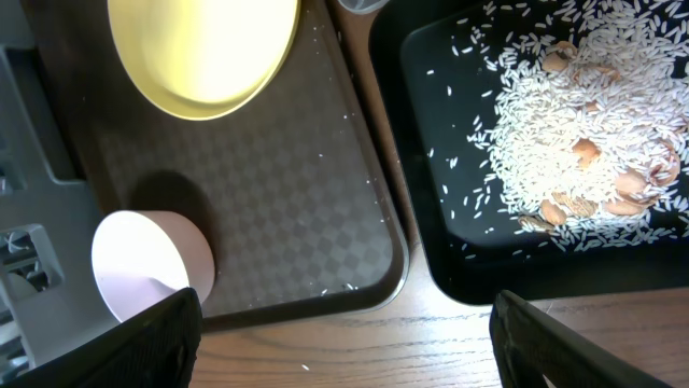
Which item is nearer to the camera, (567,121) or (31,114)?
(567,121)

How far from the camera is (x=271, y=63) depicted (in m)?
0.27

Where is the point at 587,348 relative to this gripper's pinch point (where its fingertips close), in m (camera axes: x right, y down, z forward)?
(0.045, -0.007, -0.032)

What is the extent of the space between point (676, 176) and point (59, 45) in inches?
20.62

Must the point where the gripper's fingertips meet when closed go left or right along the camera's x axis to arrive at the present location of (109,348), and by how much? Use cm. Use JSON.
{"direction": "left", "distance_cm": 4.3}

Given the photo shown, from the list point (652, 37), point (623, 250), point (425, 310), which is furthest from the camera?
point (425, 310)

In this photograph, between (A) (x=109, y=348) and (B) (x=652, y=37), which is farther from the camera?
(B) (x=652, y=37)

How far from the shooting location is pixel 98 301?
0.35m

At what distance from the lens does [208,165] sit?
0.31 meters

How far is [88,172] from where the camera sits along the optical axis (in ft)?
1.22

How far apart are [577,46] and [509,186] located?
0.09m

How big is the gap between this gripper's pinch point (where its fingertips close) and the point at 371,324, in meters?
0.20

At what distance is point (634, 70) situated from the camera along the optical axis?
19.1cm

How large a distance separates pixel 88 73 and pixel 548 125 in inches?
16.26

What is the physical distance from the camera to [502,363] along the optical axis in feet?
0.28

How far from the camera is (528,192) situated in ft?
0.73

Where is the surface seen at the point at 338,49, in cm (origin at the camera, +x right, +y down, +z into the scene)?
(-0.2, -10.2, 24.9)

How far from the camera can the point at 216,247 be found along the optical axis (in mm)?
326

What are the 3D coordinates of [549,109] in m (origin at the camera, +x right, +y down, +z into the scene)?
(0.126, -0.050, 0.210)

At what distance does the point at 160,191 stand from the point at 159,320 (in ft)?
0.98

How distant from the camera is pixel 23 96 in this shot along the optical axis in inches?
13.87

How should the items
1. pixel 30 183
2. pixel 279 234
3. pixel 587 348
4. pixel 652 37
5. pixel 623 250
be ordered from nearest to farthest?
pixel 587 348 < pixel 652 37 < pixel 623 250 < pixel 279 234 < pixel 30 183

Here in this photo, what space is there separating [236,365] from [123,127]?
0.864 feet

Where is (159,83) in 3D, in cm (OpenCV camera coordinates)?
(-16.1, -9.7, 30.9)

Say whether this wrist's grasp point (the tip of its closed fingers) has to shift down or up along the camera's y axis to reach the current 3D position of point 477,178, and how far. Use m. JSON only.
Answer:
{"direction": "up", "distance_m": 0.044}

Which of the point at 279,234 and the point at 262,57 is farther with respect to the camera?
the point at 279,234

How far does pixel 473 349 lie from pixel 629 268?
4.51 inches
